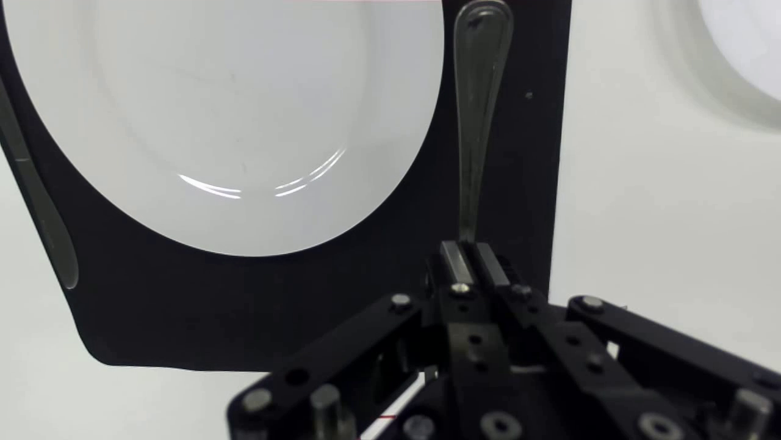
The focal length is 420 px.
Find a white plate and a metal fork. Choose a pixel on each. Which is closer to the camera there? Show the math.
White plate: pixel (244, 121), depth ≈ 25.7 cm
Metal fork: pixel (476, 91), depth ≈ 14.9 cm
Compare the depths: 14.9 < 25.7
Closer to the camera: metal fork
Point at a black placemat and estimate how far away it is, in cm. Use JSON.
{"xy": [244, 311], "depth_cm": 32.0}
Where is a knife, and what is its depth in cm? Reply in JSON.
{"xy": [38, 201], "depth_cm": 30.4}
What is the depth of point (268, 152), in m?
0.26
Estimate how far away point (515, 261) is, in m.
0.28
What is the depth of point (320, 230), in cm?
26.5
